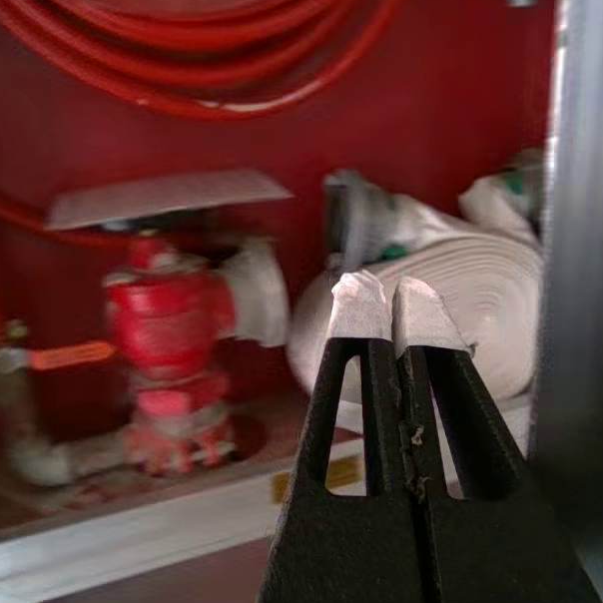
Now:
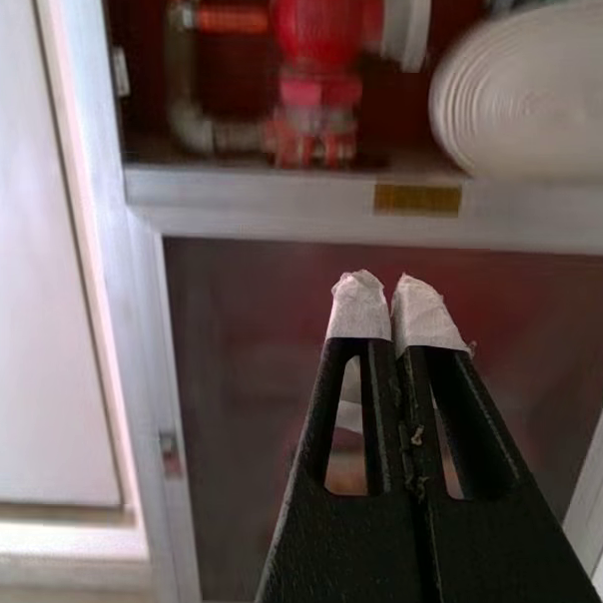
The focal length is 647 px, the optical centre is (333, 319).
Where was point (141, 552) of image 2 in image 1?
out of view
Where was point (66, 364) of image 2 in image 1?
out of view
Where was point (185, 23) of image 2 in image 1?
[13, 364]
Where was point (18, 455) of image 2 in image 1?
out of view
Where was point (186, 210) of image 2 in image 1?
[60, 569]
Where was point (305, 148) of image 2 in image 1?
[183, 455]
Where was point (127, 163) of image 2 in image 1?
out of view
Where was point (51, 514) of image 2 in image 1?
out of view
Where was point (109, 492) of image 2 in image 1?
out of view
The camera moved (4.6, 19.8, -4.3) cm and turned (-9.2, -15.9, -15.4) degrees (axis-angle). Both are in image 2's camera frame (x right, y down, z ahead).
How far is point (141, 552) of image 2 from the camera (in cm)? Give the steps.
Same point in image 1: out of view, so can't triangulate
Estimated depth ≈ 130.7 cm
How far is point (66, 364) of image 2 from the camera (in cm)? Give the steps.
Same point in image 1: out of view, so can't triangulate
Estimated depth ≈ 109.5 cm
